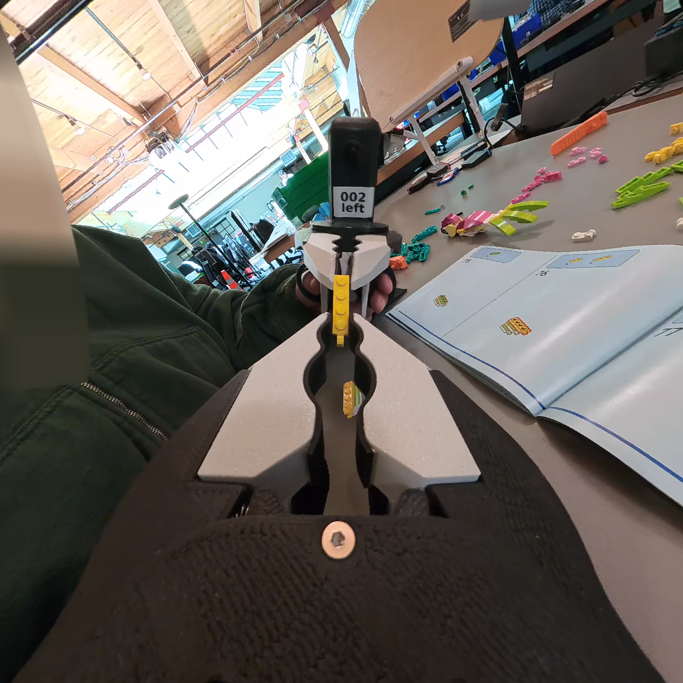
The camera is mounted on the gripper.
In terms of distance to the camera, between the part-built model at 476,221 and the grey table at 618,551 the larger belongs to the part-built model.
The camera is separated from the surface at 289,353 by 10.4 cm.
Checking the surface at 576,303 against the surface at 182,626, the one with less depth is the surface at 182,626.
